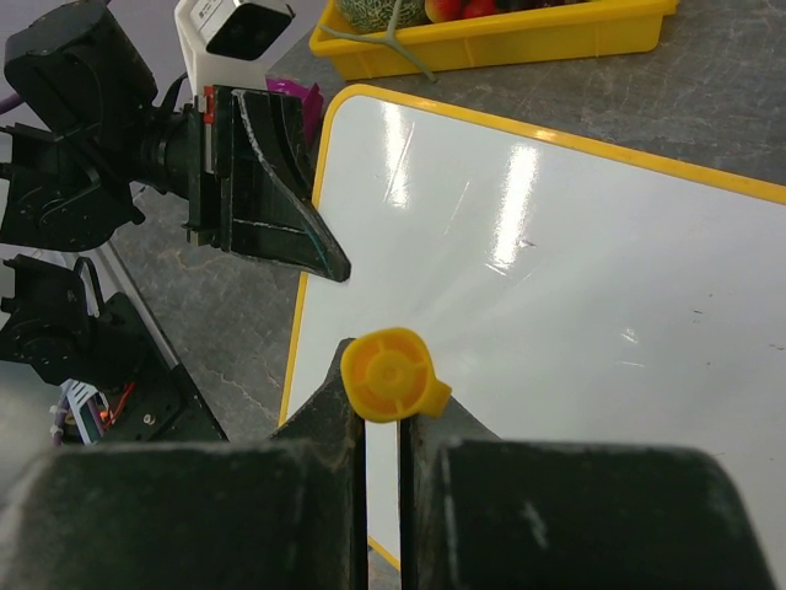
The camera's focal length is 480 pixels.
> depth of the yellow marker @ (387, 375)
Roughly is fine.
~9cm
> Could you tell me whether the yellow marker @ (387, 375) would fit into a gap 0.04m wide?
yes
